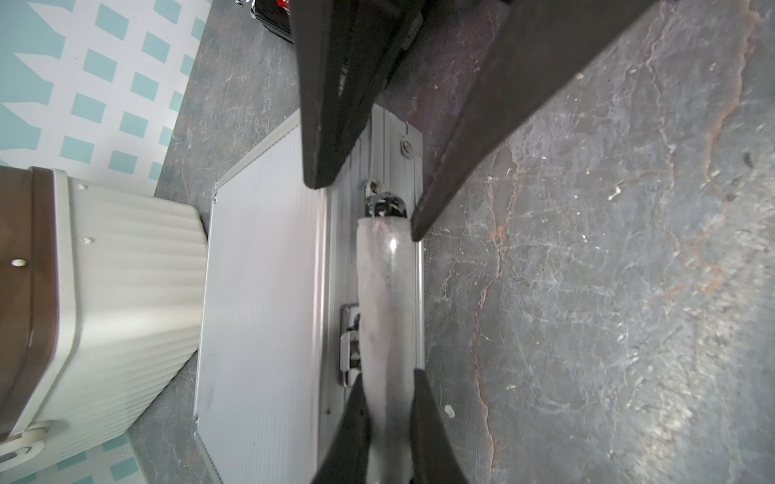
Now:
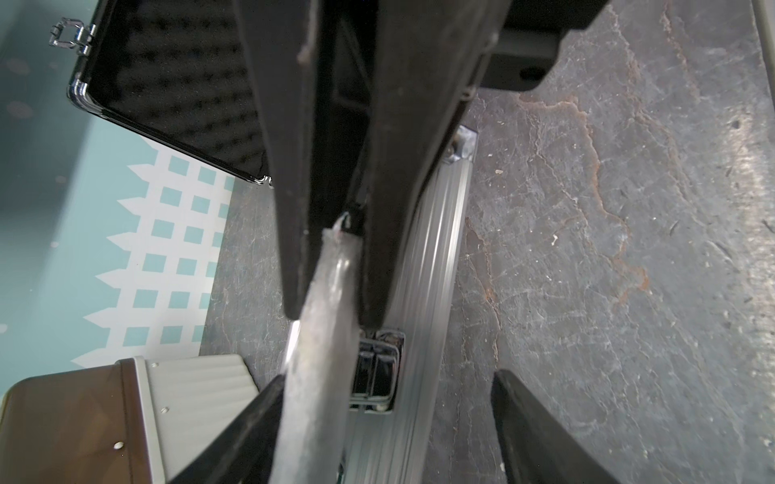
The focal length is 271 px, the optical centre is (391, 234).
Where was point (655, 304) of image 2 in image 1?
[710, 313]
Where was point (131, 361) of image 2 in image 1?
[48, 172]
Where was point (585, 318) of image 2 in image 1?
[609, 299]
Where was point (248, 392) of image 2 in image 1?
[198, 250]
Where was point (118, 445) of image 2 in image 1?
[17, 263]
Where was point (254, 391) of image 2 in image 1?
[206, 250]
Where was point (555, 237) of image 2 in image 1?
[617, 191]
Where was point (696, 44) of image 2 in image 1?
out of view
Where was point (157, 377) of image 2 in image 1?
[84, 202]
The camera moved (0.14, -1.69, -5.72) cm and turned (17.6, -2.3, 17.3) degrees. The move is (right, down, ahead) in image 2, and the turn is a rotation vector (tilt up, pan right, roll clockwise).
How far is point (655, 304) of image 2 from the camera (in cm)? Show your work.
In image 1: (710, 313)
Lens distortion: small
With the camera's turn undone = (710, 313) rotated by (-17.6, 2.3, -17.3) degrees = (792, 298)
Shift in x = 792 - 655 = 137 px
Pixels from centre = 792 - 391 = 401 px
Depth = (focal length * move right - pixels from centre * move ahead) / shift = (271 * 0.14 - 401 * (-5.72)) / 137 = (37.94 - (-2293.72)) / 137 = 2331.66 / 137 = 17.0 cm
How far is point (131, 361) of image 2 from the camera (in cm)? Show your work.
In image 1: (48, 172)
Lens distortion: small, but non-square pixels can throw off triangulation
Depth ~ 31.2 cm
